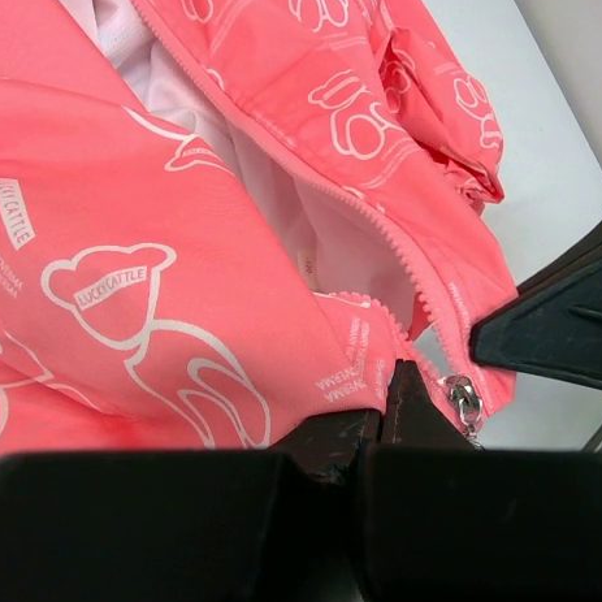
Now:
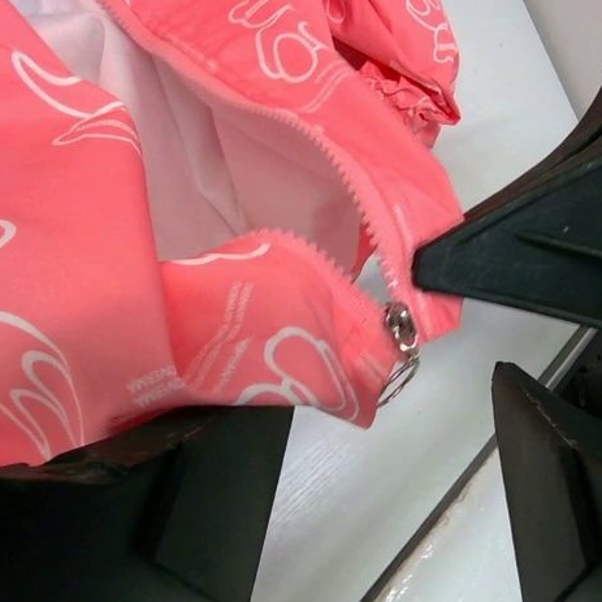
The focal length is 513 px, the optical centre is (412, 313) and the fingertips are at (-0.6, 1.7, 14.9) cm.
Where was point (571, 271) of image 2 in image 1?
out of view
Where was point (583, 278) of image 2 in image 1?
out of view
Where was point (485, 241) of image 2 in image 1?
[540, 316]
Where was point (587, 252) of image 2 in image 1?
out of view
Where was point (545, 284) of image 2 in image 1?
[597, 357]
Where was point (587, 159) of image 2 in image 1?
out of view
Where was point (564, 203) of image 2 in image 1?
out of view
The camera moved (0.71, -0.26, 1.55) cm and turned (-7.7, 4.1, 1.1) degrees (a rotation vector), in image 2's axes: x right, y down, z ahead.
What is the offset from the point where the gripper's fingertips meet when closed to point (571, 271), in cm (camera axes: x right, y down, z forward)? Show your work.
Same point in image 1: out of view, so can't triangulate
Estimated depth ~ 16.6 cm
Right of the camera = (x - centre x) * depth / focal length = (571 - 412) * 16.6 / 513 = 5.1 cm
Down from the camera = (y - centre y) * depth / focal length = (271 - 313) * 16.6 / 513 = -1.4 cm
Offset = (right, down, depth) - fingertips = (5.1, -1.4, 16.6) - (-0.6, 1.7, 14.9) = (5.7, -3.1, 1.7) cm
Between the fingers? no
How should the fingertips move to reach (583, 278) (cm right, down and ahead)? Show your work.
Same point in image 1: out of view, so can't triangulate
Estimated depth ~ 16.8 cm
Right of the camera = (x - centre x) * depth / focal length = (583 - 412) * 16.8 / 513 = 5.6 cm
Down from the camera = (y - centre y) * depth / focal length = (278 - 313) * 16.8 / 513 = -1.1 cm
Offset = (right, down, depth) - fingertips = (5.6, -1.1, 16.8) - (-0.6, 1.7, 14.9) = (6.2, -2.8, 1.9) cm
Between the fingers? no
